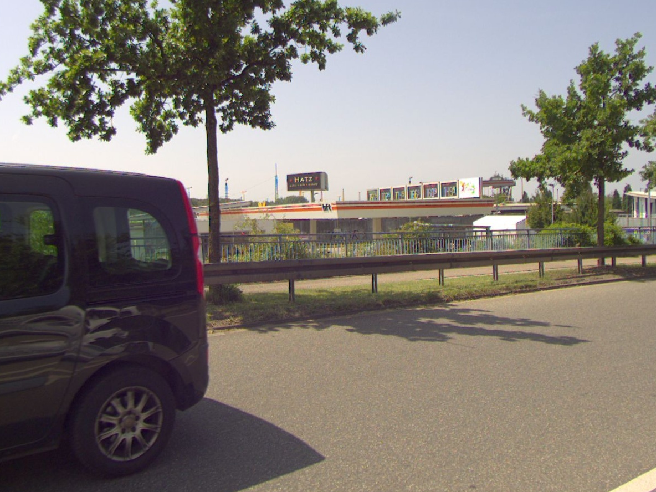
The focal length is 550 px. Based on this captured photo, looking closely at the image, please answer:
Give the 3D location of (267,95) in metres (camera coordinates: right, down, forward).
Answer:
(-1.10, -2.61, 9.68)

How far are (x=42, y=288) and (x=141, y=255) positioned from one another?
23.1 inches

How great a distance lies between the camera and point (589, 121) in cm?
1757

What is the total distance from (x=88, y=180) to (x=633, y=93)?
17.6 metres

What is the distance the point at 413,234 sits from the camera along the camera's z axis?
17.4 metres

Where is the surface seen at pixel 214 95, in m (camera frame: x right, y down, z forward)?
(-2.06, -2.61, 9.57)

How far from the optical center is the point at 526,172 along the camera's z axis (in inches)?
661

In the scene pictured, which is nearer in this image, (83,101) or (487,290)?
(83,101)

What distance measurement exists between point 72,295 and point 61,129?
569 cm

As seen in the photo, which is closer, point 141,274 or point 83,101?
point 141,274

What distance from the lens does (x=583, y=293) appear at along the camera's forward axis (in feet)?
38.2

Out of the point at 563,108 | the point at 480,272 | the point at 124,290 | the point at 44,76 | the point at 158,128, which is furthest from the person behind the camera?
the point at 563,108

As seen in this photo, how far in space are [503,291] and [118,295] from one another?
9.70 meters

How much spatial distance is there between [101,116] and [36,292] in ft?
21.2

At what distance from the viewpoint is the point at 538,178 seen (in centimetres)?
1611

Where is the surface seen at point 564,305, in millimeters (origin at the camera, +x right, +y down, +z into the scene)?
(4040, 967, 10006)

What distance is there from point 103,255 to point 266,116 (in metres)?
6.54

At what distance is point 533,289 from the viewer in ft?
38.9

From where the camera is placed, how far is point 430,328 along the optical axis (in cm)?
767

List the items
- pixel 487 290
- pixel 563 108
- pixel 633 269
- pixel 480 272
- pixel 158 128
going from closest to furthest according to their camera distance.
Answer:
pixel 158 128
pixel 487 290
pixel 480 272
pixel 633 269
pixel 563 108

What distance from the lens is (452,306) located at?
9.63 metres

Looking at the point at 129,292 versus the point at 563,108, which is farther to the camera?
the point at 563,108

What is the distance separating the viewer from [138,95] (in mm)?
9406
